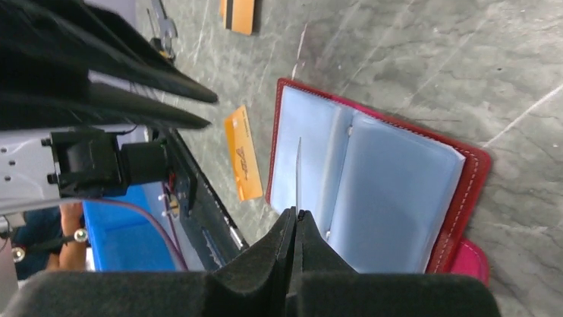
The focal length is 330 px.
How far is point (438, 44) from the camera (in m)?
0.147
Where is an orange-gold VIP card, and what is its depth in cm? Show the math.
Pixel: (236, 123)
Endpoints: (234, 113), (251, 198)
Span in pixels = √((251 - 234)² + (198 - 113)²) = 87 px
Real span ≈ 8.5 cm
Distance from the camera = focal length × real span / span in pixels = 330 × 8.5 / 87 = 32.2 cm
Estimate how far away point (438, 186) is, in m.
0.146
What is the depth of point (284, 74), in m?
0.246
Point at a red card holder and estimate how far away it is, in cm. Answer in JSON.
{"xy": [477, 165], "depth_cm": 13.7}
